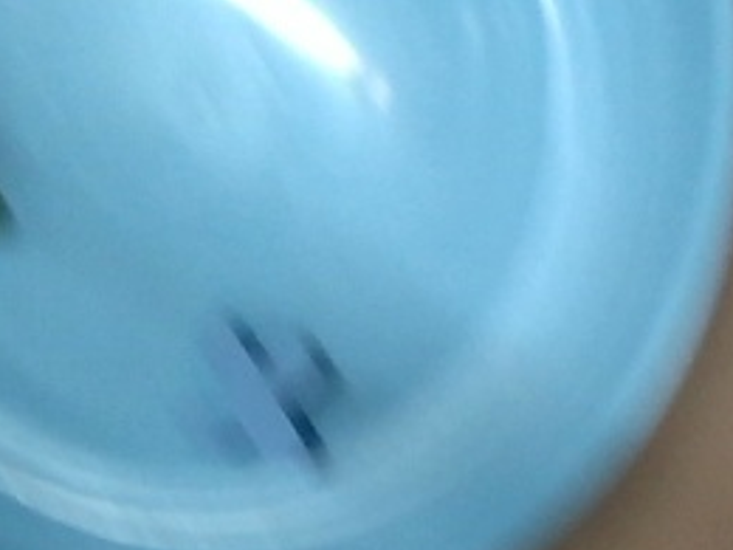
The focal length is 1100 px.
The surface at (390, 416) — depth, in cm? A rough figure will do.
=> About 21 centimeters.
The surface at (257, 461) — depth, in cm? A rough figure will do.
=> About 21 centimeters.
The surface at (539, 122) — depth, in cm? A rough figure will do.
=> About 20 centimeters.
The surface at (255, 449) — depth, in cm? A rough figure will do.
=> About 21 centimeters.
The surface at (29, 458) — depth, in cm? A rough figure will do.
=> About 22 centimeters.
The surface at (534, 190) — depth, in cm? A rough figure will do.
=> About 20 centimeters.
